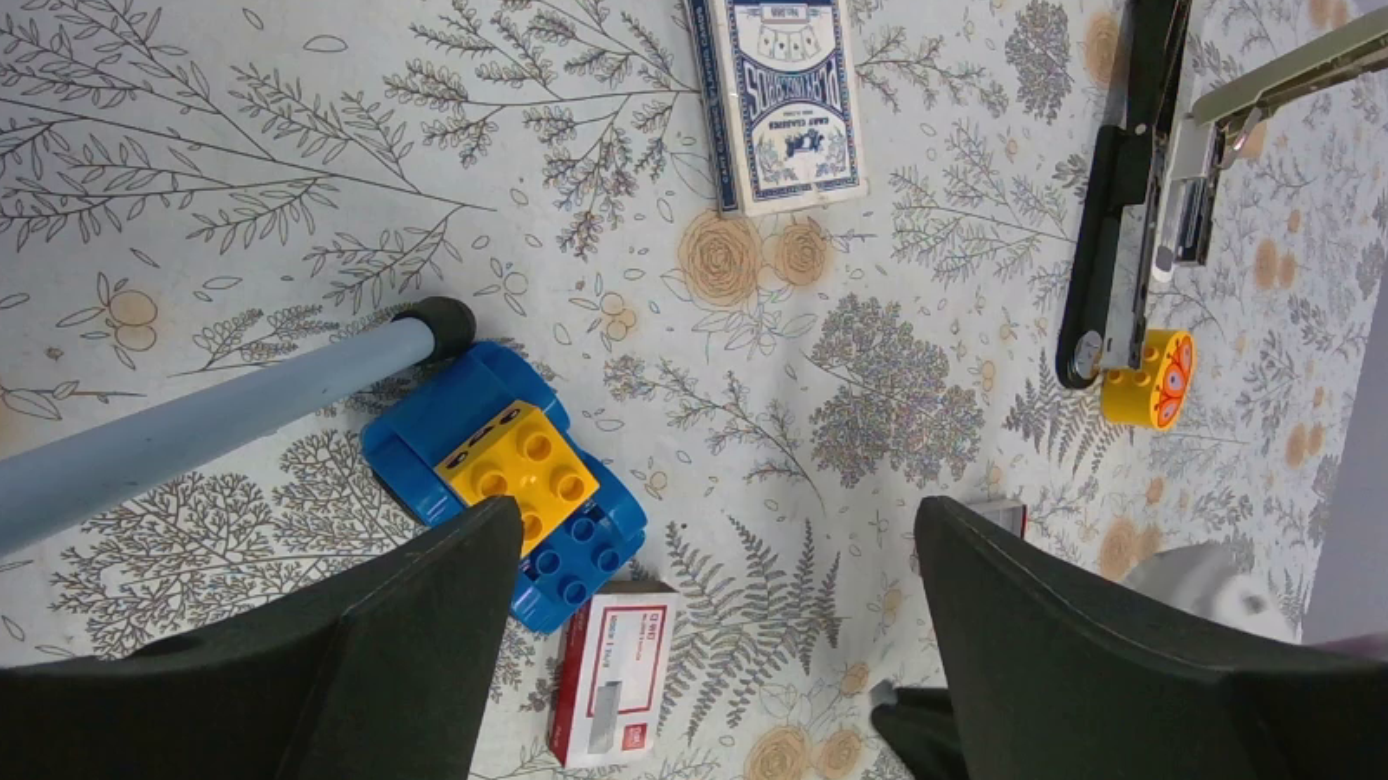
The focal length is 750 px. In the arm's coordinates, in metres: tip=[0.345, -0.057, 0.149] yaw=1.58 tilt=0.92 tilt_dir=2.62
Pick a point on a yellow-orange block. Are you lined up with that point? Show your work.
Yellow-orange block: at (517, 460)
Going straight down, the gripper lands at: (570, 445)
Gap right in the image ≈ -0.016 m
Gap up in the image ≈ -0.003 m
Image right, in the arm's axes = (cos(yaw), sin(yaw)) = (cos(1.58), sin(1.58)) = (-0.009, 1.000)
Image up, in the arm's axes = (-sin(yaw), cos(yaw)) = (-1.000, -0.009)
Move = gap right · image right + gap up · image up = -0.016 · (-0.009, 1.000) + (-0.003) · (-1.000, -0.009) = (0.003, -0.016) m
New position = tip + move = (0.345, -0.057) + (0.003, -0.016) = (0.348, -0.073) m
Length of the move = √(0.003² + (-0.016)²) = 0.016 m
Lined up (within 0.02 m)? 0.016 < 0.02, so yes
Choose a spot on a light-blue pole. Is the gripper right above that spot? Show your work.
Light-blue pole: at (89, 470)
Going straight down, the gripper lands at: (570, 445)
Gap right in the image ≈ -0.101 m
Gap up in the image ≈ 0.012 m (measured in the arm's xy plane; from this camera angle, the point appears below the landing spot)
Image right, in the arm's axes = (cos(yaw), sin(yaw)) = (cos(1.58), sin(1.58)) = (-0.009, 1.000)
Image up, in the arm's axes = (-sin(yaw), cos(yaw)) = (-1.000, -0.009)
Move = gap right · image right + gap up · image up = -0.101 · (-0.009, 1.000) + 0.012 · (-1.000, -0.009) = (-0.011, -0.101) m
New position = tip + move = (0.345, -0.057) + (-0.011, -0.101) = (0.334, -0.158) m
Length of the move = √((-0.011)² + (-0.101)²) = 0.102 m
Lined up (within 0.02 m)? 0.102 ≥ 0.02, so no
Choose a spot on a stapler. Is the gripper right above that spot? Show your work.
Stapler: at (1165, 153)
Going straight down, the gripper lands at: (570, 445)
Gap right in the image ≈ 0.364 m
Gap up in the image ≈ 0.133 m
Image right, in the arm's axes = (cos(yaw), sin(yaw)) = (cos(1.58), sin(1.58)) = (-0.009, 1.000)
Image up, in the arm's axes = (-sin(yaw), cos(yaw)) = (-1.000, -0.009)
Move = gap right · image right + gap up · image up = 0.364 · (-0.009, 1.000) + 0.133 · (-1.000, -0.009) = (-0.136, 0.363) m
New position = tip + move = (0.345, -0.057) + (-0.136, 0.363) = (0.209, 0.306) m
Length of the move = √((-0.136)² + 0.363²) = 0.388 m
Lined up (within 0.02 m)? 0.388 ≥ 0.02, so no
